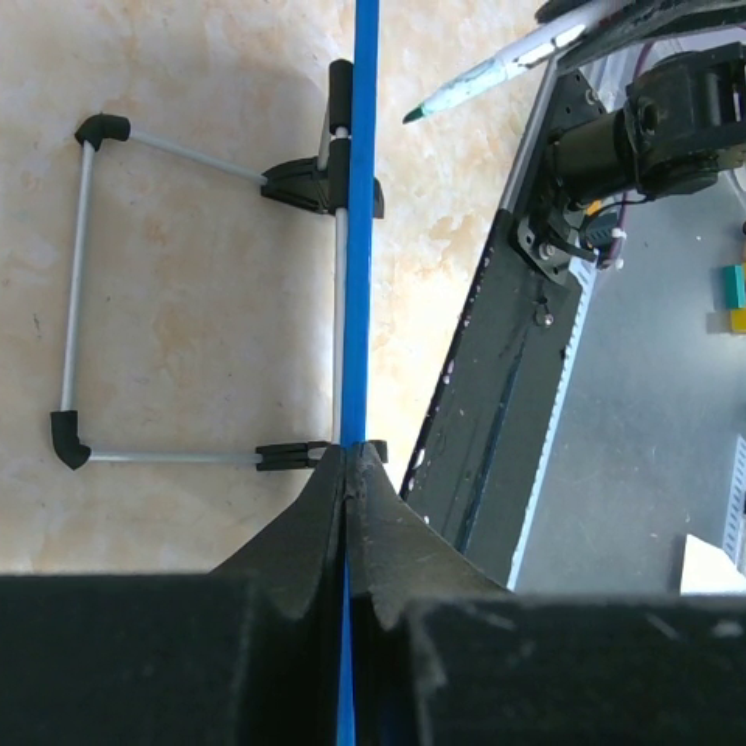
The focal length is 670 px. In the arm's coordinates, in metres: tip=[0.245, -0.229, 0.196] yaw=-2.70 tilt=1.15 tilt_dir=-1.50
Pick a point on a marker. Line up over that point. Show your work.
Marker: at (527, 53)
Where the gripper would land: (86, 465)
Offset right in the image ≈ 0.073 m
Offset up in the image ≈ 0.130 m
Image right, in the arm's axes = (cos(yaw), sin(yaw)) = (cos(-2.70), sin(-2.70)) = (-0.904, -0.427)
Image up, in the arm's axes = (-sin(yaw), cos(yaw)) = (0.427, -0.904)
Move = offset right × image right + offset up × image up = 0.073 × (-0.904, -0.427) + 0.130 × (0.427, -0.904) = (-0.010, -0.149) m
Target = tip + move = (0.245, -0.229) + (-0.010, -0.149) = (0.235, -0.378) m
Distance to move = √((-0.010)² + (-0.149)²) = 0.149 m
Already lined up (within 0.02 m)? 0.149 ≥ 0.02, so no
